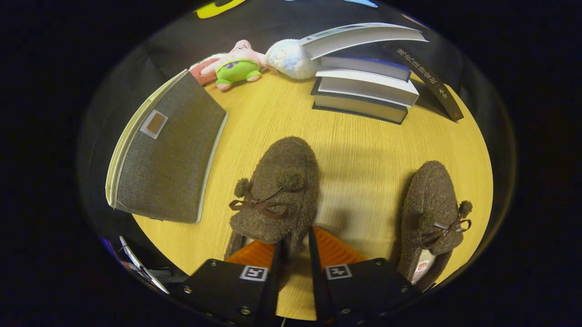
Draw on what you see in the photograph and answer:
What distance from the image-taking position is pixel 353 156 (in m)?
0.204

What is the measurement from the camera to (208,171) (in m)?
0.247

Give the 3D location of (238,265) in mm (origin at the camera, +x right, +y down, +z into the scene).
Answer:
(-35, 66, 67)

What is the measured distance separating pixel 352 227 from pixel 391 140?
16.4 centimetres

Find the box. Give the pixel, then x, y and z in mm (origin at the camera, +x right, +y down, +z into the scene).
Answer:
(168, 154), at (-183, -24, 156)

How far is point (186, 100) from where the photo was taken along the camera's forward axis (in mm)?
172

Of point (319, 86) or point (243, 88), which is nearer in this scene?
point (319, 86)

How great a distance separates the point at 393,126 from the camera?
0.208 m

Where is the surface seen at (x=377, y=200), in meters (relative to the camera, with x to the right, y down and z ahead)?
(0.106, 0.047, 0.172)

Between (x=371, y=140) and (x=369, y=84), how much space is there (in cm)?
10.0

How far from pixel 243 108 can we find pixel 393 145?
1.054 ft

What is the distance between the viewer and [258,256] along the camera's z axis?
0.088 m

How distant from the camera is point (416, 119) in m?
0.203

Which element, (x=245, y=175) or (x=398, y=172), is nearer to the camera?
(x=398, y=172)

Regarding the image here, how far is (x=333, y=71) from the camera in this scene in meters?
0.176

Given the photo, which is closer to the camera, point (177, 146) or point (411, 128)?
point (177, 146)

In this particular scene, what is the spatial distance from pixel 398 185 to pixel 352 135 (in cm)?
11.2

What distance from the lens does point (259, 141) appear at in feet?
0.828
